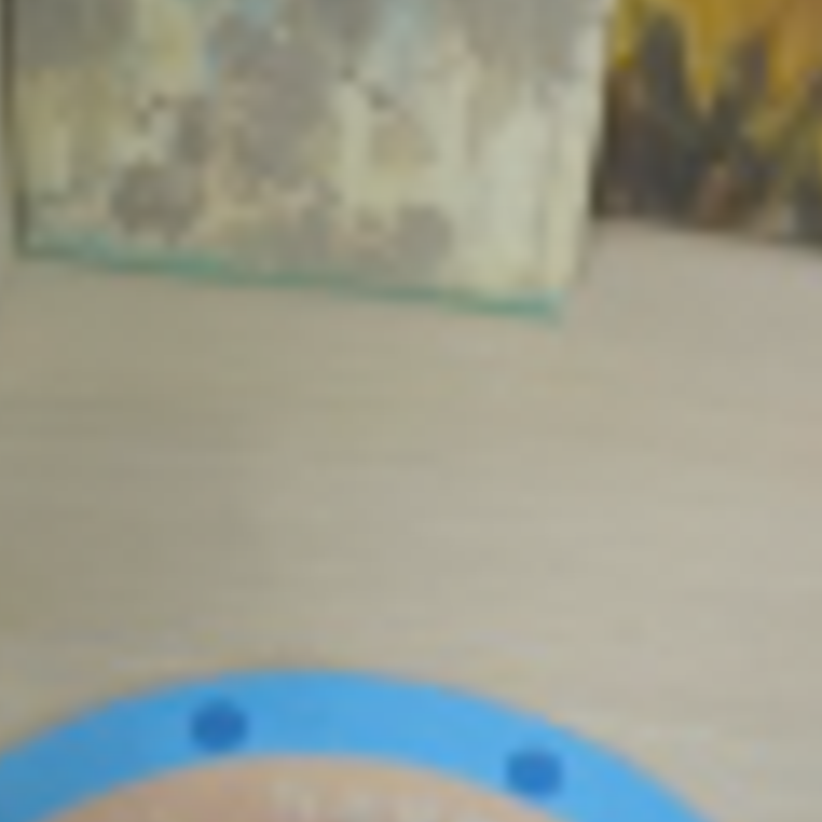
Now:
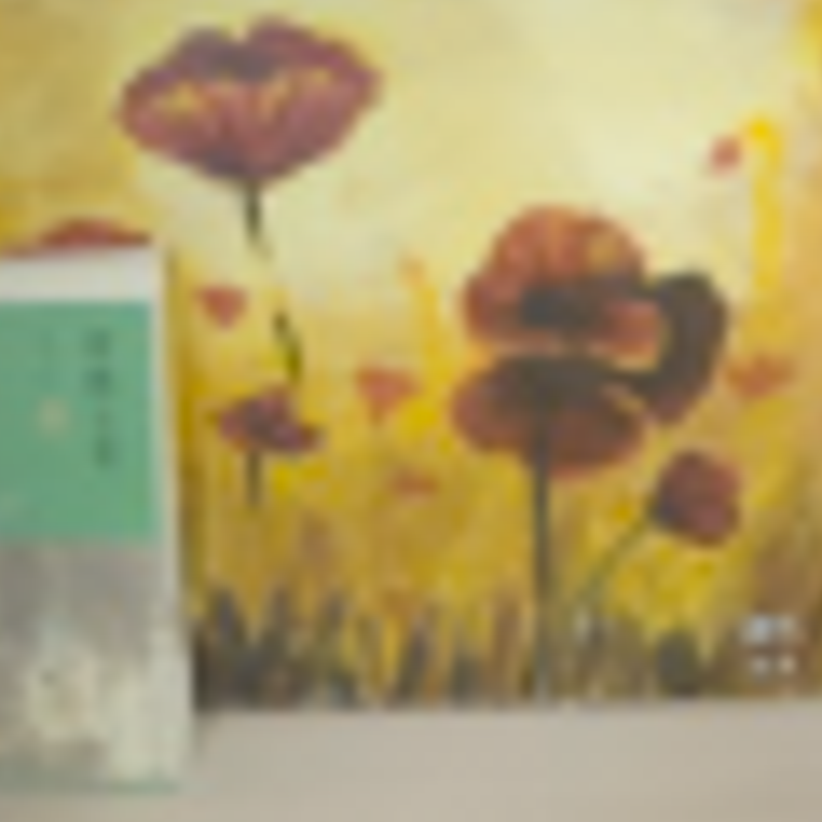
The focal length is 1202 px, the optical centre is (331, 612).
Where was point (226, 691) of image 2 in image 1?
[634, 188]
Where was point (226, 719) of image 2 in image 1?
[625, 233]
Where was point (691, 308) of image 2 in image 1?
out of view
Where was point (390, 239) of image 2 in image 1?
out of view
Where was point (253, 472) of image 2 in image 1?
out of view
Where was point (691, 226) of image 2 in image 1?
out of view
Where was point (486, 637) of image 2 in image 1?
out of view
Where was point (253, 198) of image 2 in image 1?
out of view
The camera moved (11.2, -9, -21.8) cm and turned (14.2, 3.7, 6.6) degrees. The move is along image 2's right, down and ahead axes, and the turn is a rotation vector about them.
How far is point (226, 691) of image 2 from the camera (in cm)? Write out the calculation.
Same point in image 1: (634, 188)
Lens distortion: too large to triangulate
Depth ~ 59.6 cm
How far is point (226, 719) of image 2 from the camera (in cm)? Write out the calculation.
Same point in image 1: (625, 233)
Lens distortion: too large to triangulate
Depth ~ 60.5 cm
